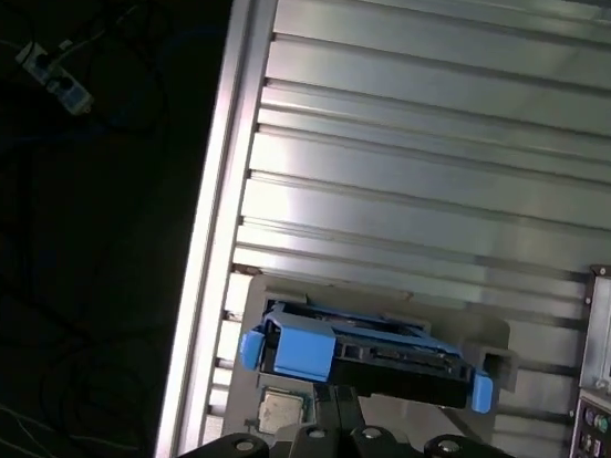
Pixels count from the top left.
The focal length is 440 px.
1. Please estimate how far the disk at column 393, row 356 lies from the ribbed bench at column 448, row 134. I need it in cm.
Roughly 23.1 cm.
2. distance the spot at column 189, row 160 and the spot at column 128, row 205
I need it in cm.
The distance is about 20.7 cm.
3. the depth at the ribbed bench at column 448, row 134? I need it in cm.
Depth: 37.3 cm.
4. The disk at column 393, row 356 is how far from the camera? I need it in cm.
Somewhere near 20.9 cm.
5. How far is the spot at column 430, row 250 from me, looking through this camera? I need it in cm.
It's 36.8 cm away.
6. Estimate the distance from the camera to the spot at column 189, row 160. I need it in cm.
121.4 cm.
7. Could you estimate how far the spot at column 140, row 360 is from the camera? I need it in cm.
Estimated at 118.3 cm.
